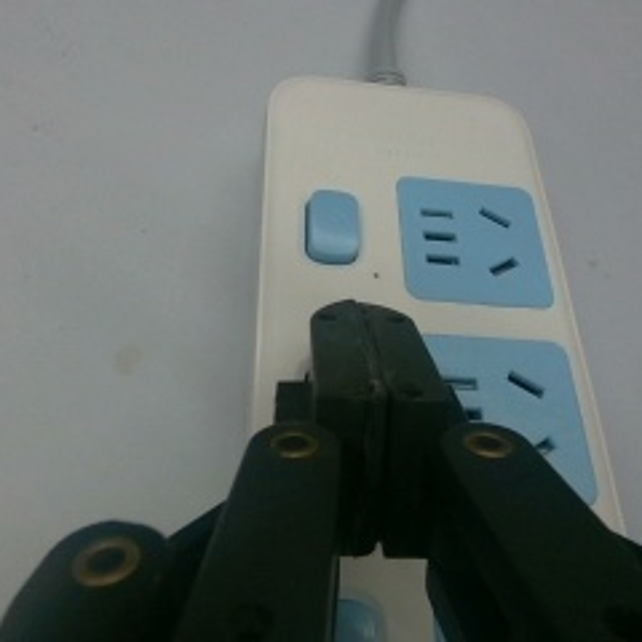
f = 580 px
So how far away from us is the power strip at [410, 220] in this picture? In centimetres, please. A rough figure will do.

13 cm

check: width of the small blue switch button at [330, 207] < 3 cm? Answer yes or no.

yes

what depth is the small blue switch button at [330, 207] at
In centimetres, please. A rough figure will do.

13 cm

